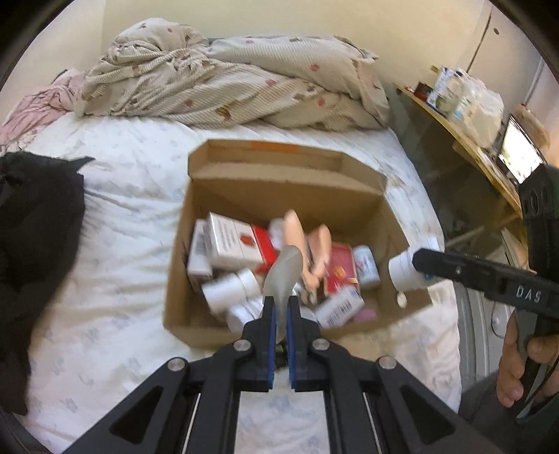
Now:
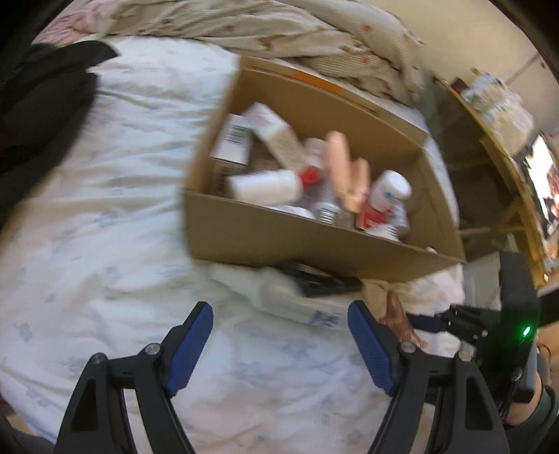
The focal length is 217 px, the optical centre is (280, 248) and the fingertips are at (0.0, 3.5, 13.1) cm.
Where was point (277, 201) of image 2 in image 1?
[242, 299]
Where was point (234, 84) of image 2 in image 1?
[190, 194]
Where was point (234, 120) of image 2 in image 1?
[200, 227]
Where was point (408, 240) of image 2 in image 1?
[380, 290]
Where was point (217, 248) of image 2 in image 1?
[203, 342]
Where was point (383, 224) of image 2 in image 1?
[350, 285]
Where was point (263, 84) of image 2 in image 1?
[215, 187]
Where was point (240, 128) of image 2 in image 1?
[205, 236]
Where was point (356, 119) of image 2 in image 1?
[307, 193]
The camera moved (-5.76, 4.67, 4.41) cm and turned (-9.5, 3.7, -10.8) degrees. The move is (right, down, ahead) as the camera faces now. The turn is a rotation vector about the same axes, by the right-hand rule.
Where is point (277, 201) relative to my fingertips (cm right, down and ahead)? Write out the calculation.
Match in image 1: (242, 299)
Lens distortion: small
Corrected for the turn = (242, 299) rotated by (9.5, -3.7, 10.8) degrees = (223, 254)
Parallax in x = 223 − 277 = -54 px
Pixels from centre = 223 − 280 = -57 px
Depth = (focal length × move right − pixels from centre × move ahead) ÷ parallax = (217 × (-5.76) − (-57) × 4.41) ÷ (-54) = (-1249.92 − (-251.37)) ÷ (-54) = -998.55 ÷ (-54) = 18.5 cm
Right of the camera = (x − centre x) × depth ÷ focal length = (277 − 280) × 18.5 ÷ 217 = -0.3 cm
Down from the camera = (y − centre y) × depth ÷ focal length = (201 − 248) × 18.5 ÷ 217 = -4.0 cm
From the fingertips = (right, down, depth) − fingertips = (-0.3, -4.0, 18.5) − (0.0, 3.5, 13.1) = (-0.3, -7.5, 5.4) cm
Is that point where the fingertips would close? no
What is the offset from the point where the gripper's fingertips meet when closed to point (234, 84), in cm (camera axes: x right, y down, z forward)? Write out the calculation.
Match in image 1: (190, 194)
Lens distortion: large, but it has little effect on this depth
Corrected for the turn = (190, 194) rotated by (9.5, -3.7, 10.8) degrees = (183, 132)
Parallax in x = 183 − 234 = -51 px
Pixels from centre = 183 − 280 = -97 px
Depth = (focal length × move right − pixels from centre × move ahead) ÷ parallax = (217 × (-5.76) − (-97) × 4.41) ÷ (-51) = (-1249.92 − (-427.77)) ÷ (-51) = -822.15 ÷ (-51) = 16.1 cm
Right of the camera ≈ -4.4 cm
Down from the camera ≈ -15.7 cm
From the fingertips = (right, down, depth) − fingertips = (-4.4, -15.7, 16.1) − (0.0, 3.5, 13.1) = (-4.4, -19.2, 3.0) cm
Is that point where the fingertips would close? no
